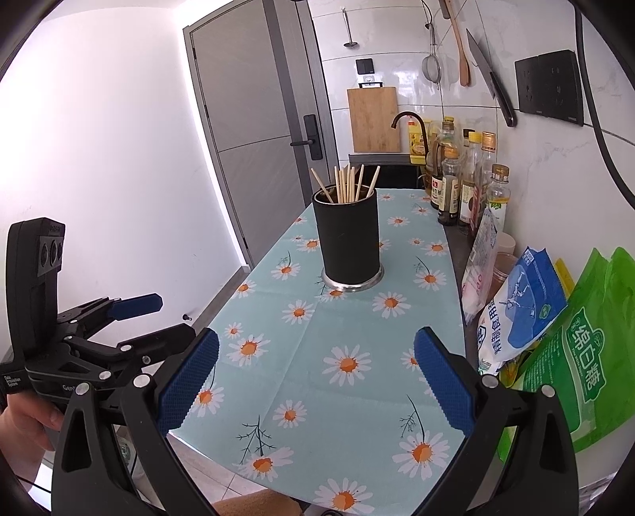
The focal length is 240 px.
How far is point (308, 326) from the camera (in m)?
0.380
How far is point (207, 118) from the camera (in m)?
1.376
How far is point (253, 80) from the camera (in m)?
1.153
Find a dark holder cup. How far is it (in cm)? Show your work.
Pixel: (347, 228)
Opposite edges: (319, 242), (378, 236)
Span in pixels = √((378 - 319)² + (242 - 236)²) = 59 px
Real span ≈ 10.0 cm
Distance = focal length × real span / span in pixels = 240 × 10.0 / 59 = 40.7 cm
